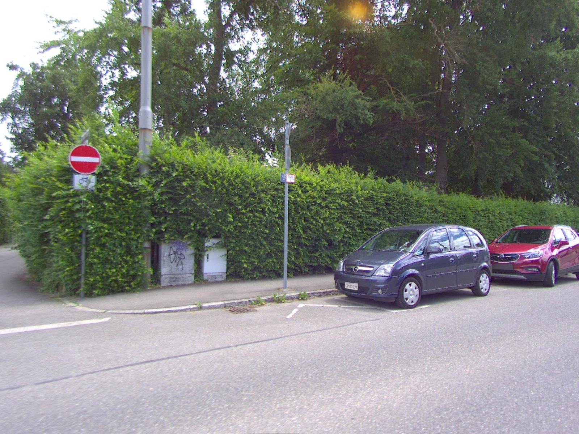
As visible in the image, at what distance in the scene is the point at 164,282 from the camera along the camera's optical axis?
817cm

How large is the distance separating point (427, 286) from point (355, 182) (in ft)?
16.0

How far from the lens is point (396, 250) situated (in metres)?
7.13

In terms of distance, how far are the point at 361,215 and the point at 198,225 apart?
5252 millimetres

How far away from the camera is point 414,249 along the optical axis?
7.26 m

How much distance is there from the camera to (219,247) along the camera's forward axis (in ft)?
29.2

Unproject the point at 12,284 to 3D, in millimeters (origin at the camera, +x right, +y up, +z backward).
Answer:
(-6556, -1532, -8141)

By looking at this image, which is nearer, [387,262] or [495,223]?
[387,262]

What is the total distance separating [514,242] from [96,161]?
1106 cm

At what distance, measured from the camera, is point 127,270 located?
7.66 m

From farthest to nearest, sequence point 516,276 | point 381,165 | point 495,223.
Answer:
point 381,165 > point 495,223 > point 516,276

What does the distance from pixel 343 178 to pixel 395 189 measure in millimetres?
2212

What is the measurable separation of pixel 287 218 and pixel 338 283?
299 cm

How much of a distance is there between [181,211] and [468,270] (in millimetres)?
6614

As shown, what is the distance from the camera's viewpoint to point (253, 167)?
31.7 ft

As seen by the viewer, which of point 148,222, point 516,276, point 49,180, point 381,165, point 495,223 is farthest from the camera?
point 381,165

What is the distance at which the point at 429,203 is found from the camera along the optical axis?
13.2 m

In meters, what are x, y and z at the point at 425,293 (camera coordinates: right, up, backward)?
(3.02, -1.65, -8.08)

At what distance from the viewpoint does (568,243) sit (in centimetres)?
1102

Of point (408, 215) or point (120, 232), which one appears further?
point (408, 215)

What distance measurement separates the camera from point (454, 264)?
775cm

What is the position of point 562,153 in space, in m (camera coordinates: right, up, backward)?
(18.18, 4.10, -24.63)

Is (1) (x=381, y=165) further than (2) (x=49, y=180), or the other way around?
(1) (x=381, y=165)
